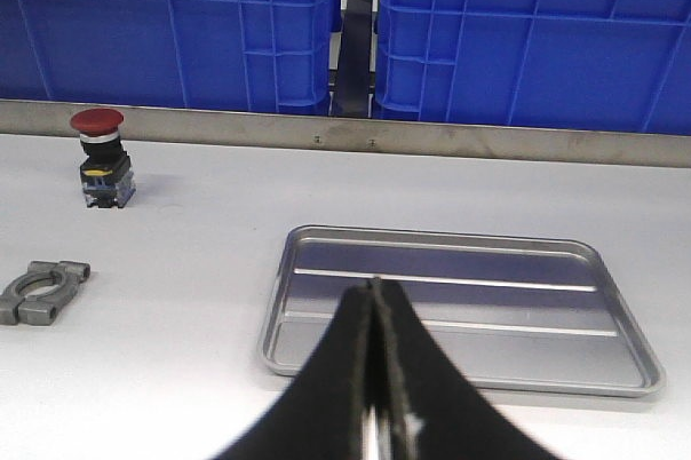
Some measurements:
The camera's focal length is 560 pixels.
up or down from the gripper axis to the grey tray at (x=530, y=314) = down
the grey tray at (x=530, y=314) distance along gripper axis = 22.3 cm
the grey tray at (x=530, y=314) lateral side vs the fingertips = right
